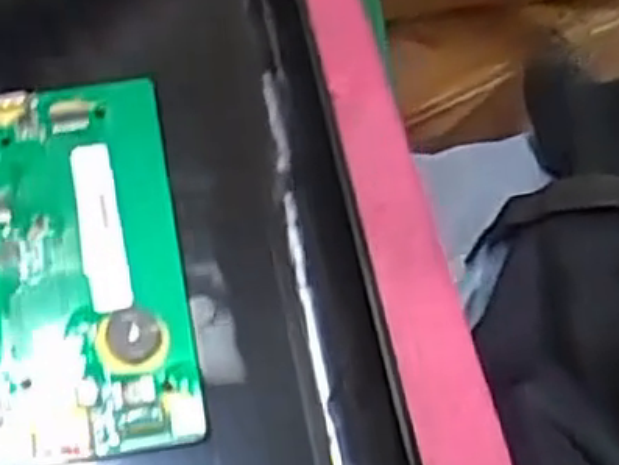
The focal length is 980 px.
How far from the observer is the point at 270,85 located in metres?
0.291

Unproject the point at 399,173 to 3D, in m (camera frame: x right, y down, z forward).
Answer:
(0.026, -0.017, 0.289)

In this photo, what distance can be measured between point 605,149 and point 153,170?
256 mm

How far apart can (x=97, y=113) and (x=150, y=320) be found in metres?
0.069

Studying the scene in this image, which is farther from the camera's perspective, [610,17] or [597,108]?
[610,17]

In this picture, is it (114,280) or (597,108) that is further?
(597,108)

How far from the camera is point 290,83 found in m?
0.292

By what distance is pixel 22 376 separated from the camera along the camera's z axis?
24.8 cm

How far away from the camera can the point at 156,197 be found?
0.904ft

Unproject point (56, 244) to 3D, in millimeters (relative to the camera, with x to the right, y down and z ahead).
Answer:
(-69, 3, 265)

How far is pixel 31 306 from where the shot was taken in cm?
25.6

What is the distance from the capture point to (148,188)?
0.904 ft

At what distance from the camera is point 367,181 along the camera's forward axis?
0.288 metres

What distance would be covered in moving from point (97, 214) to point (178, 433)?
2.58 inches

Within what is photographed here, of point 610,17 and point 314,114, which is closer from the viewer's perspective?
point 314,114

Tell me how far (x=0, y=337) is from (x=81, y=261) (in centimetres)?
3.0

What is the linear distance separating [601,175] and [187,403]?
27.5 cm

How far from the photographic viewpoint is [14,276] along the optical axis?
260 mm

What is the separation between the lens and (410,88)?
917 millimetres

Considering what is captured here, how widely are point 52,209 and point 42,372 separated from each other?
4.7 cm

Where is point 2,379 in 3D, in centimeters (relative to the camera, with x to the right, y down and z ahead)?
(-7.9, 3.8, 24.7)

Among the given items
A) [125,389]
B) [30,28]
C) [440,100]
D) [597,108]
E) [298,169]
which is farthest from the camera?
[440,100]

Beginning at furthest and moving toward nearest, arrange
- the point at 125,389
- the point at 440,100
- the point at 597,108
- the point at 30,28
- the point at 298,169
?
the point at 440,100 > the point at 597,108 > the point at 30,28 > the point at 298,169 > the point at 125,389
